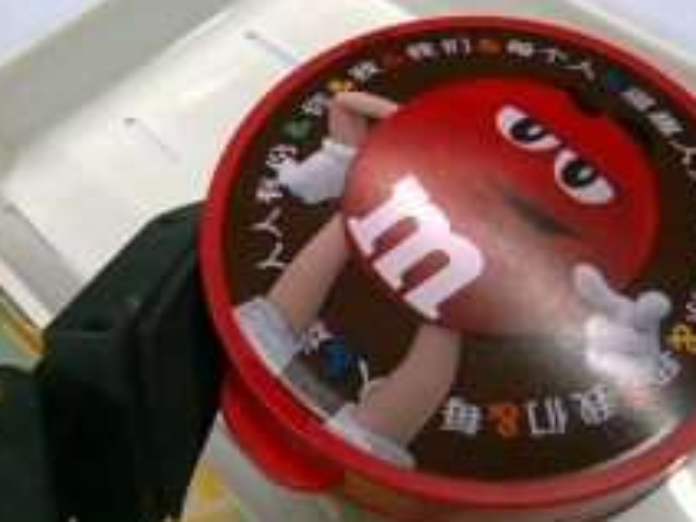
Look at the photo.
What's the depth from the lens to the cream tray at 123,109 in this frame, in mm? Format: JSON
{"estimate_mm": 293}
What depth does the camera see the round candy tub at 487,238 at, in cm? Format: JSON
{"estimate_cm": 8.1}
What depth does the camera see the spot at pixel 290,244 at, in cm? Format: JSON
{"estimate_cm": 8.4}
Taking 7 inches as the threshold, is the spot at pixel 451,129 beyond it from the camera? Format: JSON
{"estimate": false}
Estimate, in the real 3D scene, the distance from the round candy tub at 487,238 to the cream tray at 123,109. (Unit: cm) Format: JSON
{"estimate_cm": 24.4}
